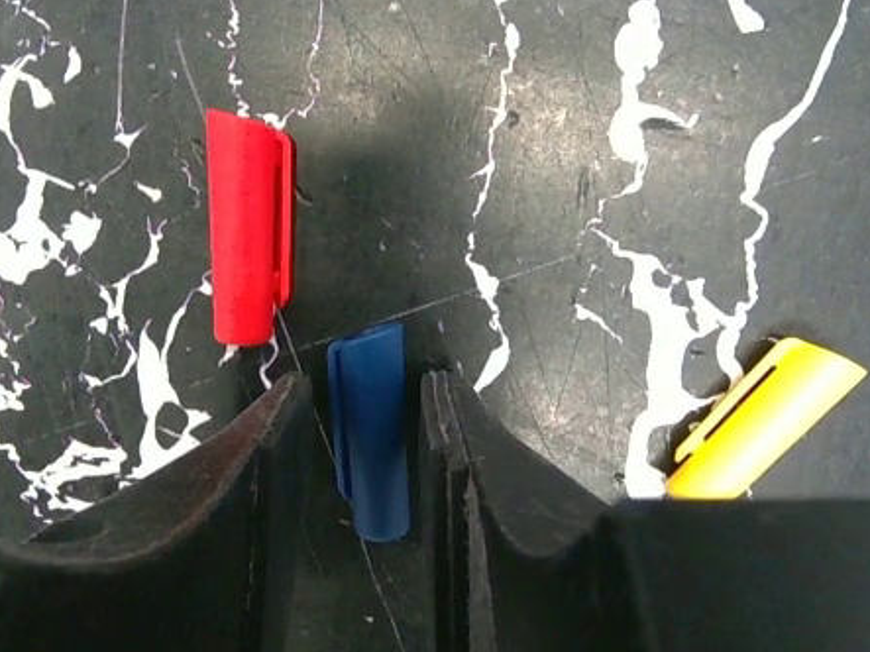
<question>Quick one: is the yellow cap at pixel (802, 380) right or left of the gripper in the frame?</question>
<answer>Right</answer>
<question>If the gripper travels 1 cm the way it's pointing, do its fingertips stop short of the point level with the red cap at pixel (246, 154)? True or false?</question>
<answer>True</answer>
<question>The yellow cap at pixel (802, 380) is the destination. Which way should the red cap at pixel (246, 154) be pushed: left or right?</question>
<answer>Right</answer>
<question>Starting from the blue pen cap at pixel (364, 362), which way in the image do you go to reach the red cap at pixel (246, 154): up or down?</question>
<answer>Up</answer>
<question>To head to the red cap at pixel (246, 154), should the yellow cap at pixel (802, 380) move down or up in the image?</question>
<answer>Up</answer>
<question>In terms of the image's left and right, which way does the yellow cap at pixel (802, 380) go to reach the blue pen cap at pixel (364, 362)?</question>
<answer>Left</answer>
